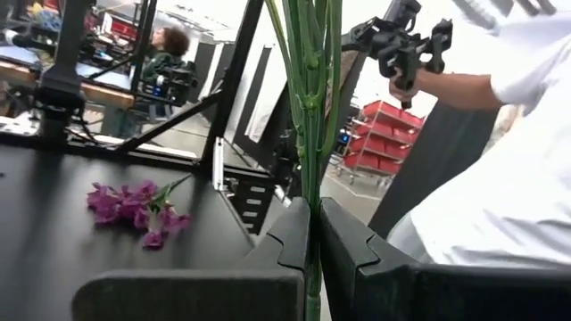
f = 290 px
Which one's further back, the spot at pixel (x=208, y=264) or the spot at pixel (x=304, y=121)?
spot at pixel (x=208, y=264)
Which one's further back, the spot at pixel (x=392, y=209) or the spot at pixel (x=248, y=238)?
spot at pixel (x=392, y=209)
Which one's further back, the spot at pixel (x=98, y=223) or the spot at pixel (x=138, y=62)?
spot at pixel (x=138, y=62)
